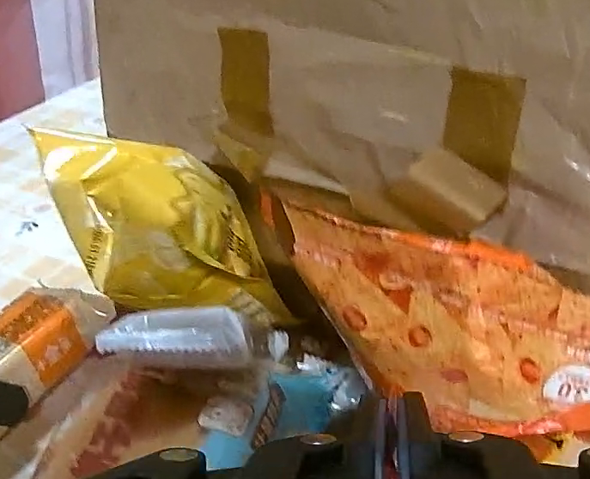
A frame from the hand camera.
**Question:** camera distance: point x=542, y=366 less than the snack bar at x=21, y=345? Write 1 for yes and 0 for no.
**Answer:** 1

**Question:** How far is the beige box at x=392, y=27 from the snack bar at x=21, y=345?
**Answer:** 7.9 inches

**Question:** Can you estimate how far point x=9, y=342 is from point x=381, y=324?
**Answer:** 6.5 inches

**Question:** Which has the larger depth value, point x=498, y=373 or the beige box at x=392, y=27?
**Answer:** the beige box at x=392, y=27

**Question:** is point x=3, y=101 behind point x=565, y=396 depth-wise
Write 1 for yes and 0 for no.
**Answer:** 1

